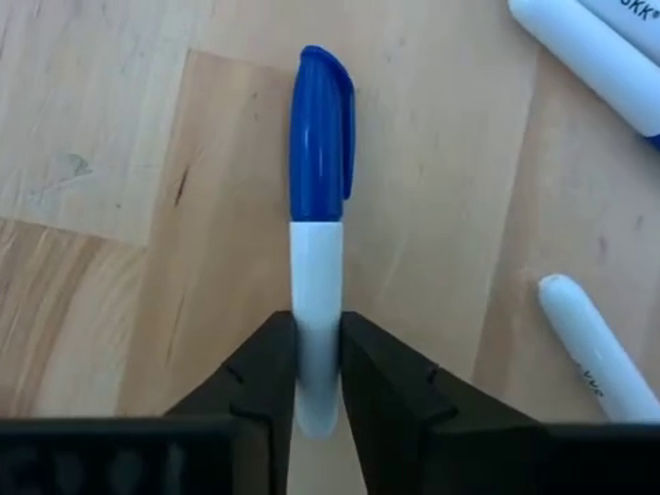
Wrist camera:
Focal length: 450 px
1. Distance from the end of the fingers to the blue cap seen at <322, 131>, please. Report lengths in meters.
Approximately 0.047m.
